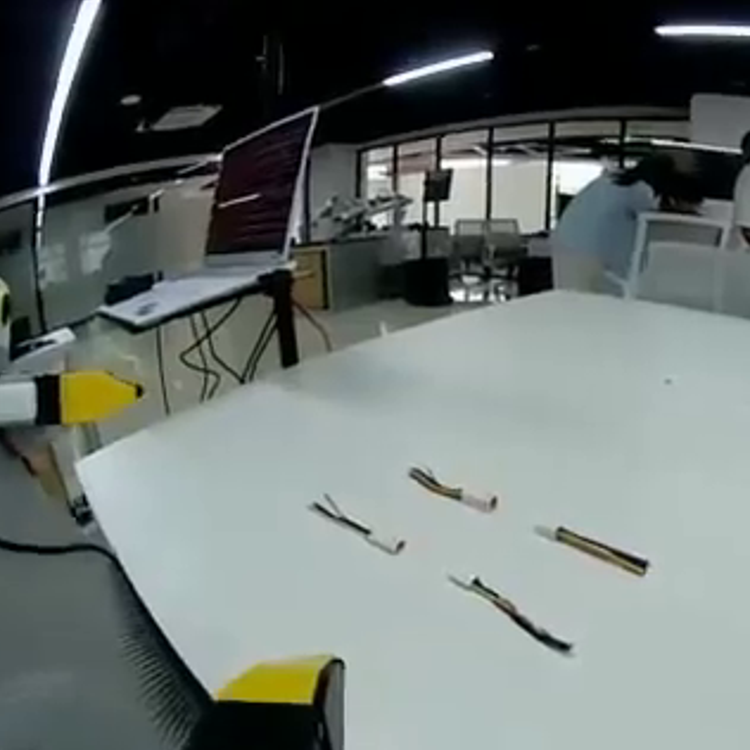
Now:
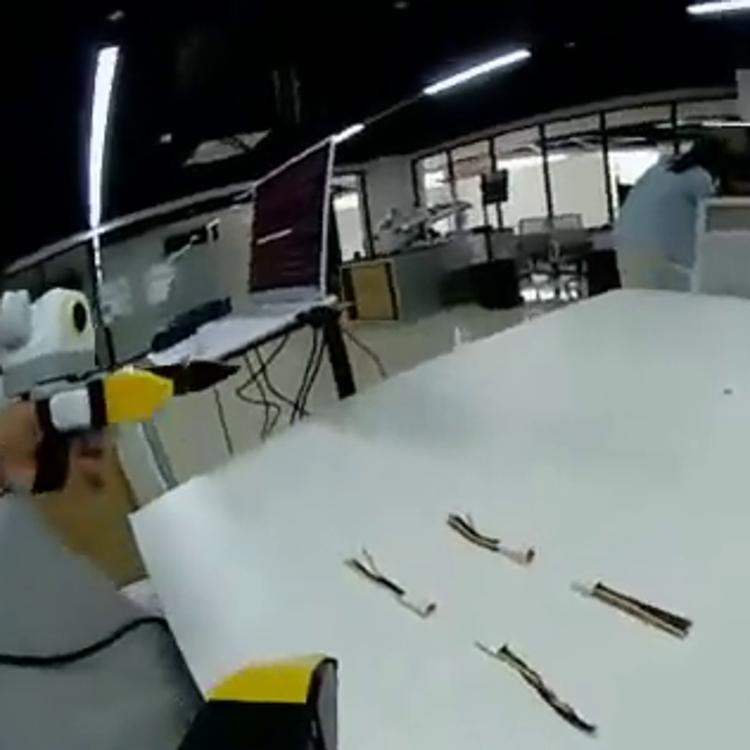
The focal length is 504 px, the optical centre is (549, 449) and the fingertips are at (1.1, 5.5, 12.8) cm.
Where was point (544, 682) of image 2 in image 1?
[518, 610]
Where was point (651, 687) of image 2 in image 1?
[619, 617]
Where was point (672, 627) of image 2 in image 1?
[633, 566]
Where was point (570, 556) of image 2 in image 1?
[535, 506]
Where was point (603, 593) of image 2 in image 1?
[565, 536]
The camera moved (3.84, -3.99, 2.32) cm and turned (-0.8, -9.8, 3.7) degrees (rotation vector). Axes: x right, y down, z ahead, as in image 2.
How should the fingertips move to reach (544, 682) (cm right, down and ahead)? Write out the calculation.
In image 1: (518, 610)
Lens distortion: too large to triangulate
Depth by eye: about 25.5 cm
Right of the camera: about -0.2 cm
Down from the camera: about 12.8 cm
Offset = (right, down, depth) - fingertips = (-0.2, 12.8, 25.5) - (1.1, 5.5, 12.8) = (-1.3, 7.3, 12.7) cm
Between the fingers? no
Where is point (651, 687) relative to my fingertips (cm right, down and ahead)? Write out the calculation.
In image 1: (619, 617)
Lens distortion: too large to triangulate
Depth by eye: about 24.4 cm
Right of the camera: about 5.5 cm
Down from the camera: about 12.7 cm
Offset = (right, down, depth) - fingertips = (5.5, 12.7, 24.4) - (1.1, 5.5, 12.8) = (4.4, 7.2, 11.6) cm
Between the fingers? no
